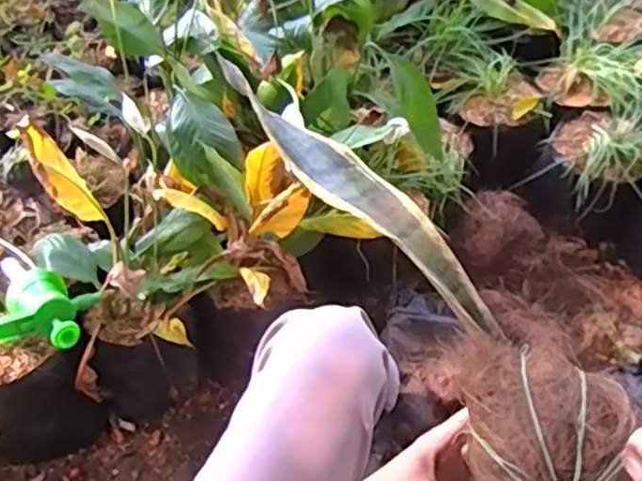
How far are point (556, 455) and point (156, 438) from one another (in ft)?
2.330

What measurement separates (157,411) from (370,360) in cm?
49.7

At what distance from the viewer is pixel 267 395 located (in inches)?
20.68

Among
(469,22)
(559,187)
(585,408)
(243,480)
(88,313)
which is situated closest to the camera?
(585,408)

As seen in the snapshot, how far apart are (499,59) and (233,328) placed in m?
0.632

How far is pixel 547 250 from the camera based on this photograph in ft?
3.484

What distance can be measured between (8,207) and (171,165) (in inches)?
20.06

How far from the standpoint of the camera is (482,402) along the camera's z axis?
0.354 metres

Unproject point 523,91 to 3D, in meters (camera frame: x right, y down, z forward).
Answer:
(0.335, -0.249, 1.122)

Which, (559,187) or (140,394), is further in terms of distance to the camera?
(559,187)

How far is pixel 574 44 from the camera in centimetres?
115.2

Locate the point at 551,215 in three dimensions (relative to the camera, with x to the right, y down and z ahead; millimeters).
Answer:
(357, -39, 1058)

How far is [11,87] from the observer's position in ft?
4.165

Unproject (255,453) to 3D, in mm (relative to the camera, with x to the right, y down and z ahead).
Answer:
(-50, 159, 500)

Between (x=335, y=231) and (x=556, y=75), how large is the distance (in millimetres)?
504

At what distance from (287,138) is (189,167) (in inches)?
20.50

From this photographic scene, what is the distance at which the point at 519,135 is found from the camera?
109.9 cm

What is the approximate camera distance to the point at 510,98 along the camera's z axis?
1111 millimetres

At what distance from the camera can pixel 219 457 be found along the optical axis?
52.0 cm

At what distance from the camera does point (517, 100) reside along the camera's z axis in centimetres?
111.0

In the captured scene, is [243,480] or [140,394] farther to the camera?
[140,394]

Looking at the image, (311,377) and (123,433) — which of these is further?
(123,433)

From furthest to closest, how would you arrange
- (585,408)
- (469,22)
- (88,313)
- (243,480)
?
(469,22), (88,313), (243,480), (585,408)
